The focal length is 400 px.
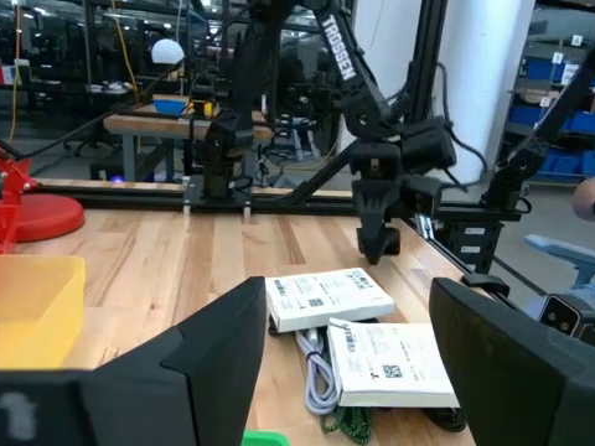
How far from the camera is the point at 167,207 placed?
2.431 feet

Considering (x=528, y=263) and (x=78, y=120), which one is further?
(x=78, y=120)

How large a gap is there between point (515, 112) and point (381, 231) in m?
4.543

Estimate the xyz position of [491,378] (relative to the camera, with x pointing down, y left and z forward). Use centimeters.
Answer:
(3.0, -3.7, 7.4)

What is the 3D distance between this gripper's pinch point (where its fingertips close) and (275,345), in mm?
306

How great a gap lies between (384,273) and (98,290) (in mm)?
367

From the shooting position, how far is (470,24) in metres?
3.607

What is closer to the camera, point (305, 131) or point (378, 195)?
point (378, 195)

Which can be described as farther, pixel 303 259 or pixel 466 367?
pixel 303 259

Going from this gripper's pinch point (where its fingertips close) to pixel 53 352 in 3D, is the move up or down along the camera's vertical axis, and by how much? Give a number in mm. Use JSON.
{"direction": "down", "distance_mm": 84}

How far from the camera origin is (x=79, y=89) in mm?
3698

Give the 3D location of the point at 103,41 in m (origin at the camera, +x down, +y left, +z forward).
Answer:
(-1.591, 1.698, 3.577)

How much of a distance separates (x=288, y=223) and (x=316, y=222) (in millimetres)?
57

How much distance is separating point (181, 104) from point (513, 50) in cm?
332.0

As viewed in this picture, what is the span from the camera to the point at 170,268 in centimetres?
53.4

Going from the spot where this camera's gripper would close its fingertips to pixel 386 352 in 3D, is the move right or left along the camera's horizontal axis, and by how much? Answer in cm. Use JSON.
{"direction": "right", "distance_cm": 5.6}

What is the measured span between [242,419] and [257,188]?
789 millimetres

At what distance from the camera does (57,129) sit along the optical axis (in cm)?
377.3

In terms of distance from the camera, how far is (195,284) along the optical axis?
500 mm

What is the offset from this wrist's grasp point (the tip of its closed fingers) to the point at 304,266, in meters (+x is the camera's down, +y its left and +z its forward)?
(0.043, 0.005, 0.462)

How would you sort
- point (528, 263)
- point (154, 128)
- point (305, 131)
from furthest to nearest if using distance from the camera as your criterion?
point (305, 131) → point (528, 263) → point (154, 128)

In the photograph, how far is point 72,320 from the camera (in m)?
0.363

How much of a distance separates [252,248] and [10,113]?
4.176 metres

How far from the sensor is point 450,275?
581mm

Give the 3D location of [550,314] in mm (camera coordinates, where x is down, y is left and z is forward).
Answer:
(100, -277, 423)

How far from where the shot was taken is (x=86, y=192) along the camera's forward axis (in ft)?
2.439

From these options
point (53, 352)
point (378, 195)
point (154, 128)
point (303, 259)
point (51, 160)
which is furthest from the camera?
point (51, 160)
